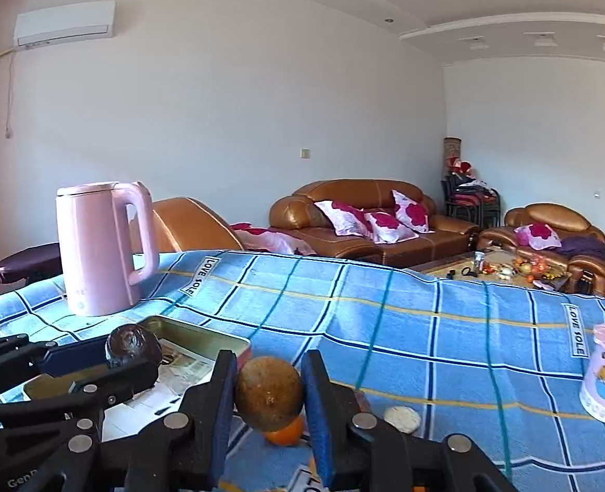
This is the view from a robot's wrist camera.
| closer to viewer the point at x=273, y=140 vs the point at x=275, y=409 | The point at x=275, y=409. |
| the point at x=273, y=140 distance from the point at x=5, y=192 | 223 cm. |
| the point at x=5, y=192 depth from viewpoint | 151 cm. |
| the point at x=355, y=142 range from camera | 322 cm. |
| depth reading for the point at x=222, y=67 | 232 cm. |
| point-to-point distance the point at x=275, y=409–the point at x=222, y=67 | 278 cm. |
